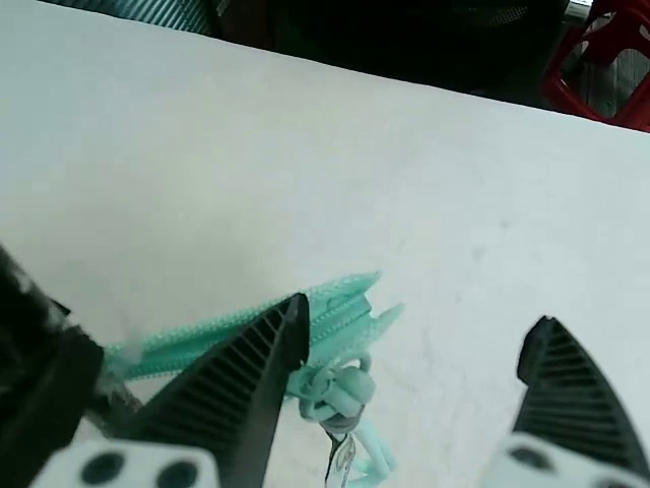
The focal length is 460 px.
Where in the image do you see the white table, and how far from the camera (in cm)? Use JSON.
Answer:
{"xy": [203, 153], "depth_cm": 33.9}

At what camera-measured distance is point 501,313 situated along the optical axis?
1.008 feet

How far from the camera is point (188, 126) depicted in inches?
13.59

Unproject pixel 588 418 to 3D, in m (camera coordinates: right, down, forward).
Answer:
(0.047, 0.032, 0.085)

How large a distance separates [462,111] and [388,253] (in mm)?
128

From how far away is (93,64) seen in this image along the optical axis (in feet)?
1.183

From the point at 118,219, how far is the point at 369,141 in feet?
0.619

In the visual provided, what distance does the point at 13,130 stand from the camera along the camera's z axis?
34.3 cm

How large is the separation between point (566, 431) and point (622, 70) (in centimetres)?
141.5

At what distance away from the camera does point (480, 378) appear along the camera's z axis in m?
0.296

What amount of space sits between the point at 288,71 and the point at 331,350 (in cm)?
26.9

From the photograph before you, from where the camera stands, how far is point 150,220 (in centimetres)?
32.3

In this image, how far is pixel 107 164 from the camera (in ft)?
1.100

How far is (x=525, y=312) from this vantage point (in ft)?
1.010

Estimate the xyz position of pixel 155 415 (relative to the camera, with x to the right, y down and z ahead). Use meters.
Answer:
(-0.034, 0.032, 0.087)

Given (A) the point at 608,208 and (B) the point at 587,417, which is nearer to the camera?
(B) the point at 587,417

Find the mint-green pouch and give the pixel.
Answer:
(339,296)
